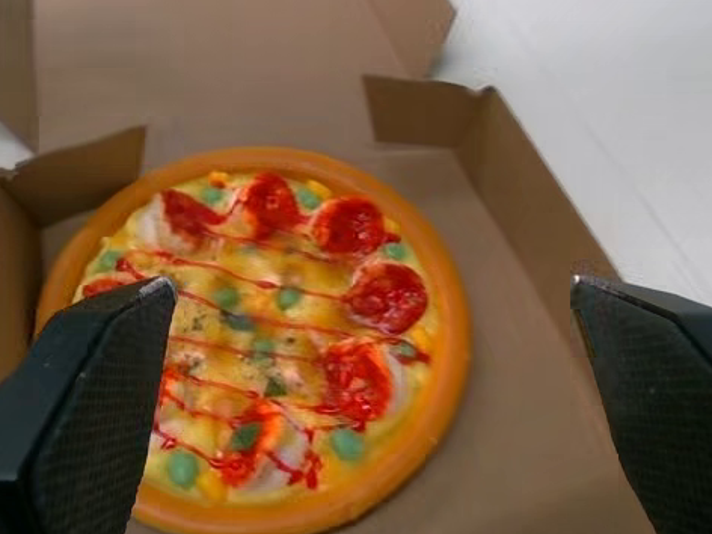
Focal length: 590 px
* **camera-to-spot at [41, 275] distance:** 253 millimeters
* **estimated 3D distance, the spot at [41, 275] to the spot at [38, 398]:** 218 millimeters
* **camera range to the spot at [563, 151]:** 323 millimeters
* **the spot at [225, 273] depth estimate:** 246 millimeters
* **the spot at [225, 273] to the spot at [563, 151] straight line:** 196 millimeters
